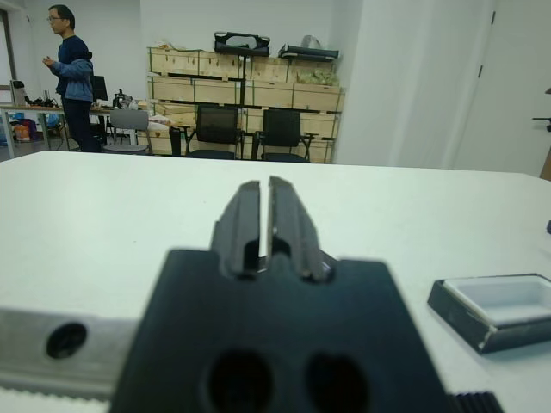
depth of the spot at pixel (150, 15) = 299.5cm
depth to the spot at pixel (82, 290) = 18.5cm
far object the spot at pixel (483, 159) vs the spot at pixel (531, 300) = the spot at pixel (483, 159)
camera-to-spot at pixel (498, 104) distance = 232.5cm
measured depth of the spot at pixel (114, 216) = 30.8cm
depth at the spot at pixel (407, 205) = 41.6cm
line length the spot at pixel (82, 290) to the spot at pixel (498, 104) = 334.6cm
